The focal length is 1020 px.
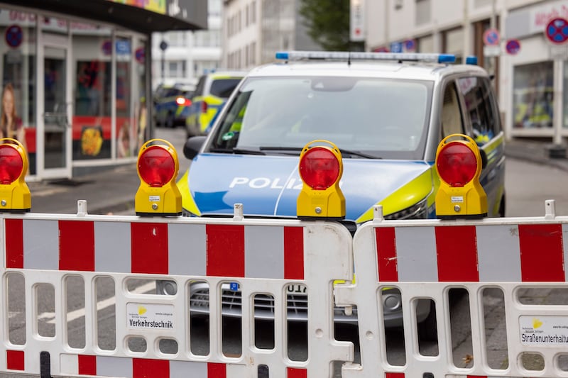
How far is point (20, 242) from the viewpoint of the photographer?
15.6 feet

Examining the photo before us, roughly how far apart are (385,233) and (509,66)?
28.1 meters

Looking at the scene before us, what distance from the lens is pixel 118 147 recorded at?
19.2m

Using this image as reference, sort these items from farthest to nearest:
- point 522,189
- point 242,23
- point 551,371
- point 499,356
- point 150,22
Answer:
point 242,23
point 150,22
point 522,189
point 499,356
point 551,371

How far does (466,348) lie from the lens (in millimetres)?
5668

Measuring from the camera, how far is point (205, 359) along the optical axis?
4.53 meters

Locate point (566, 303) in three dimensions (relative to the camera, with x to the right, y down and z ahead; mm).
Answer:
(1943, 787, 7004)

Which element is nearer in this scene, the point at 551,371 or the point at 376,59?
the point at 551,371

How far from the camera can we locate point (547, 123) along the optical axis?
2858 cm

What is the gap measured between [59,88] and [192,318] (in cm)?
1156

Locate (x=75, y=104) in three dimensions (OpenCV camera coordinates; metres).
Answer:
(-3.64, -1.48, 17.77)

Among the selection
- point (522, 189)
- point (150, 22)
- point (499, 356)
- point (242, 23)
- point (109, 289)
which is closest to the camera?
point (499, 356)

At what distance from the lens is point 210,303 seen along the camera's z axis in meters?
4.53

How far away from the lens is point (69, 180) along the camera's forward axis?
16703mm

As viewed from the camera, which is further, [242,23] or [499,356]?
[242,23]

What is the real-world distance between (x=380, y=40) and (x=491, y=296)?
39182mm

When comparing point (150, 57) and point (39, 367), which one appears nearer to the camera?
point (39, 367)

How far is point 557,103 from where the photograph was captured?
2275 cm

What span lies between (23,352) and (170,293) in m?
0.74

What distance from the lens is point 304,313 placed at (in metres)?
5.49

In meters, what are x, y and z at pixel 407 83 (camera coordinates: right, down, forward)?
(0.93, -0.79, 7.63)

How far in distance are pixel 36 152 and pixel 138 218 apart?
1205 cm

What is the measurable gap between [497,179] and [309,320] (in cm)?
491
